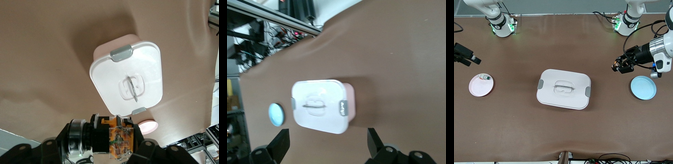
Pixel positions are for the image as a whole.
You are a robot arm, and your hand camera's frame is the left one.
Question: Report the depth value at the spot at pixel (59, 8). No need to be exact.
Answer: It's about 16 inches away.

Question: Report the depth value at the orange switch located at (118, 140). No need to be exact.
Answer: It's about 5 inches away.

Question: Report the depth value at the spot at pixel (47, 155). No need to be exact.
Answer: It's about 4 inches away.

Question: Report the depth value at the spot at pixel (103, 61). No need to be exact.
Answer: It's about 16 inches away.

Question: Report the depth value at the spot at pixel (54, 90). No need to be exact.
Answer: It's about 25 inches away.

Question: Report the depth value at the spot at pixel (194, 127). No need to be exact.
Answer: It's about 48 inches away.

